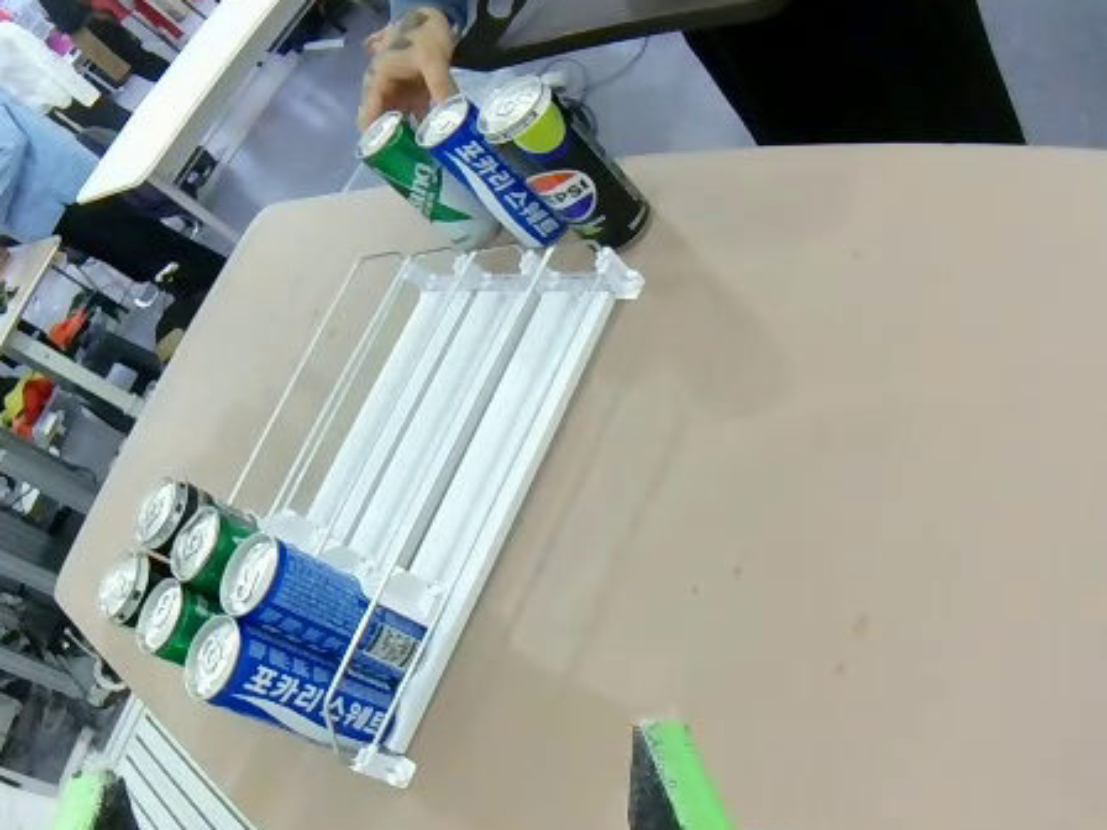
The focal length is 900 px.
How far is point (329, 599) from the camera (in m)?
0.52
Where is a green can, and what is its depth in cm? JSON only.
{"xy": [176, 613], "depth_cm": 55.0}
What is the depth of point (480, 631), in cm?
56.9
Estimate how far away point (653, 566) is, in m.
0.50
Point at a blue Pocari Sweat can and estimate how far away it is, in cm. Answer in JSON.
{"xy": [307, 601], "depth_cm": 50.9}
